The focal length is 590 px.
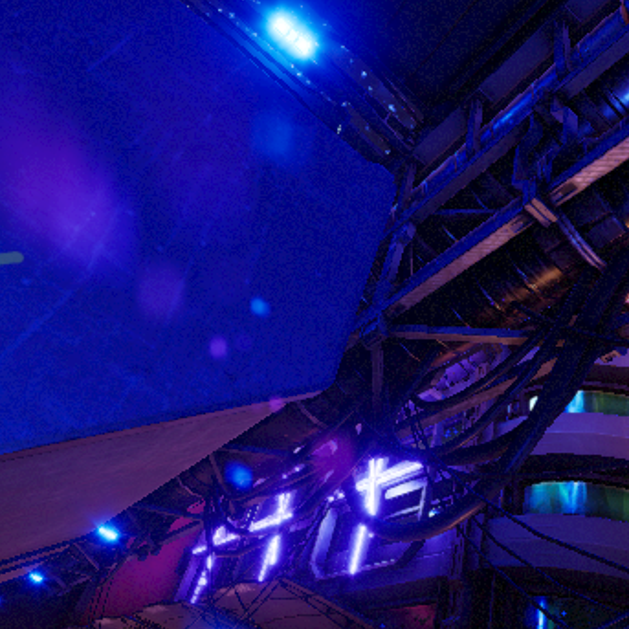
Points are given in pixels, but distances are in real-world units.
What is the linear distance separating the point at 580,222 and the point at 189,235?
14.5ft

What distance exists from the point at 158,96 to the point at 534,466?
13.7 metres

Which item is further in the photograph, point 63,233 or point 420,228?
point 420,228

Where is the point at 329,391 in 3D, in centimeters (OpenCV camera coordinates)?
(20, 132, 969)

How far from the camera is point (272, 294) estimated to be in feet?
14.2

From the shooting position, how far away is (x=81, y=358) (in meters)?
3.16

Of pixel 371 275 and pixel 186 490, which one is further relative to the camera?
pixel 186 490

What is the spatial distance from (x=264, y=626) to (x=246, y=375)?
529 inches

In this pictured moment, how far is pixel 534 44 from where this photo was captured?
9.74 meters

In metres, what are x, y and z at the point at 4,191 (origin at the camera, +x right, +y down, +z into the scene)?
(-1.85, -0.71, 3.39)

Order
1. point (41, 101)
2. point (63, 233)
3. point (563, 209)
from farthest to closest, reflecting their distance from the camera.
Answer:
point (563, 209), point (41, 101), point (63, 233)

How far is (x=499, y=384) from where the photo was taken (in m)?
8.32

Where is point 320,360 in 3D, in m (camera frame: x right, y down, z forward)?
(0.02, 0.36, 4.28)

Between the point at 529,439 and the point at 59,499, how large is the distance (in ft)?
14.6

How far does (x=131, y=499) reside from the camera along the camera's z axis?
628cm

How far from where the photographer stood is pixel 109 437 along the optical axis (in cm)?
313

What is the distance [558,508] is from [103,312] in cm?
1397

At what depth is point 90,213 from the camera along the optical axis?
145 inches

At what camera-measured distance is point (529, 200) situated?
640 cm

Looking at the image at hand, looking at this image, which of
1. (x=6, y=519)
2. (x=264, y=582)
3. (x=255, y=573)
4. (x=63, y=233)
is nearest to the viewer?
(x=63, y=233)

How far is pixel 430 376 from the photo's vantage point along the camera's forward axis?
32.8 ft

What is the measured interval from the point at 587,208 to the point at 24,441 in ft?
19.5
